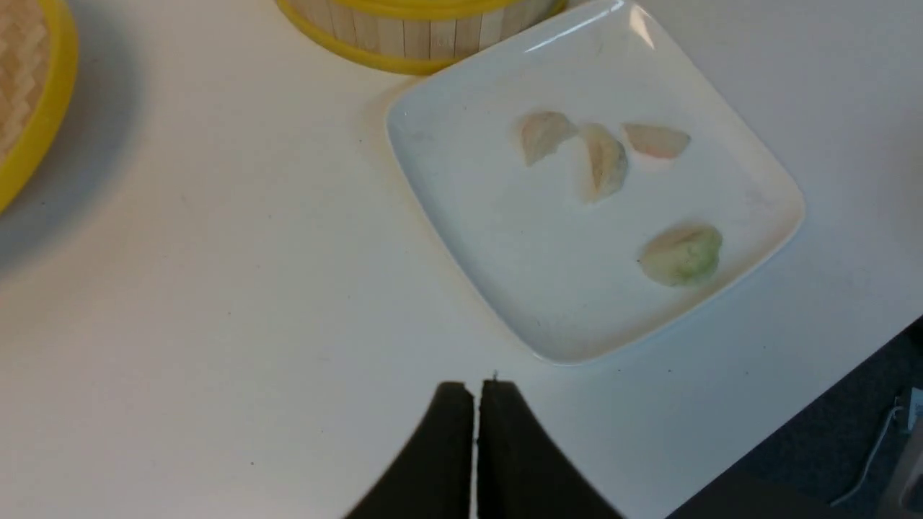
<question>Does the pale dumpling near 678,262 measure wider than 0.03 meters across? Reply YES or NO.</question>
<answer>YES.</answer>
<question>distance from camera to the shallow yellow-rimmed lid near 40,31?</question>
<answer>0.406 meters.</answer>
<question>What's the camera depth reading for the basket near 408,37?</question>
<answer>0.453 meters.</answer>
